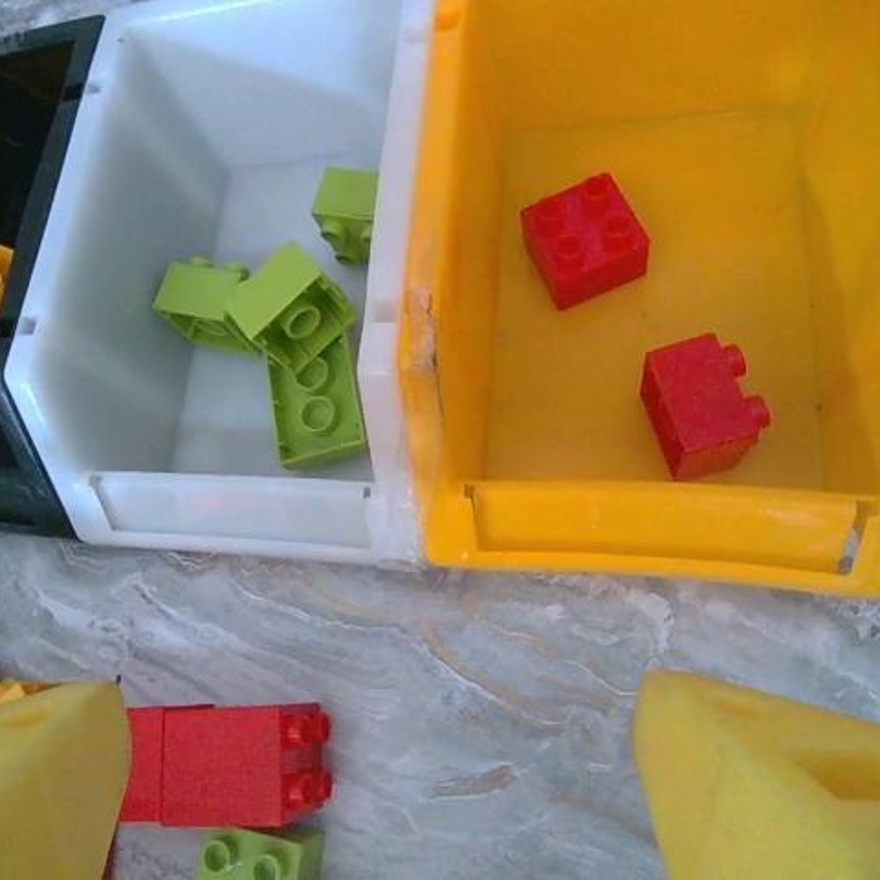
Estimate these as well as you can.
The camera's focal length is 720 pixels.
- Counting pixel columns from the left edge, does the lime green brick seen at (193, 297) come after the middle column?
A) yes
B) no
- B
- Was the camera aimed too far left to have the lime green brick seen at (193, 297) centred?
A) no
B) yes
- A
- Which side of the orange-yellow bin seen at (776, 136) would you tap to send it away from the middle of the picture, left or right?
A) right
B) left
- B
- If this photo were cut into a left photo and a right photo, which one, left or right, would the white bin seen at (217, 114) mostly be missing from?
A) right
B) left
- A
